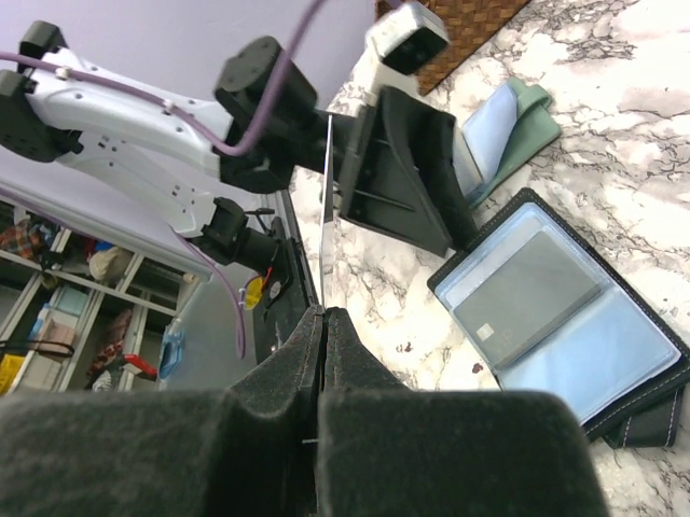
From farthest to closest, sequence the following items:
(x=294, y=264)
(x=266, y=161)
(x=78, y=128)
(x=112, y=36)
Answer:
(x=112, y=36) → (x=294, y=264) → (x=78, y=128) → (x=266, y=161)

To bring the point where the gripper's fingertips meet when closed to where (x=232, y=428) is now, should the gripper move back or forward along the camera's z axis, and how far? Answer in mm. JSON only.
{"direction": "back", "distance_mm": 109}

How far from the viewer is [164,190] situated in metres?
0.56

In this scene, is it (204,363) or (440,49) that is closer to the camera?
(440,49)

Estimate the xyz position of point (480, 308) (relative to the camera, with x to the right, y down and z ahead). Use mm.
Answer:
(96, 34, 307)

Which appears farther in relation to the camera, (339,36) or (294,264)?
(339,36)

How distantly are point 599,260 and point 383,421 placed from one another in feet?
0.91

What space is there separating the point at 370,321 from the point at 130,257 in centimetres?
248.1

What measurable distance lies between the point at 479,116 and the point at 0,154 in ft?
2.80

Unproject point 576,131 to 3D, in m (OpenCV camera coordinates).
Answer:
(0.176, -0.100, 0.324)

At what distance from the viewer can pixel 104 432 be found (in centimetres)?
3.2

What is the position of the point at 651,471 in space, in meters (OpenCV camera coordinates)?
(0.150, 0.104, 0.207)

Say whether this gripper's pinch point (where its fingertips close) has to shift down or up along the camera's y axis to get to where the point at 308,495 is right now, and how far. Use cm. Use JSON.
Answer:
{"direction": "down", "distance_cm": 1.9}

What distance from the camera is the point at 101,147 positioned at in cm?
48.1

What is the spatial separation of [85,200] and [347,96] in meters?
0.57

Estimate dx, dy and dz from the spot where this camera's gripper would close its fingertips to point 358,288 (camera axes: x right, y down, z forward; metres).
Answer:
(0.017, 0.011, 0.334)

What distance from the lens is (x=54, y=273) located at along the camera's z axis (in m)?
2.39

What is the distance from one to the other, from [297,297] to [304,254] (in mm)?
76

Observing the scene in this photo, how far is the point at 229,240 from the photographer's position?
0.63 meters

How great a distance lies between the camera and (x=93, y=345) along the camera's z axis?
271.5cm

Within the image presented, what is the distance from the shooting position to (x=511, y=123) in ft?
1.13

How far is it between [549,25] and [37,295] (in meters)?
2.90

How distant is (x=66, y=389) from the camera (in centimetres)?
211.7

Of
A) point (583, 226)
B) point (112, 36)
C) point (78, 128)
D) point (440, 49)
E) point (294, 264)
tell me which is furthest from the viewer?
point (112, 36)

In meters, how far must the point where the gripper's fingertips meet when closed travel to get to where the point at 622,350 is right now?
0.17

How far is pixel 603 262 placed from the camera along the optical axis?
26.1 centimetres

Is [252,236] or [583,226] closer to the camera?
[583,226]
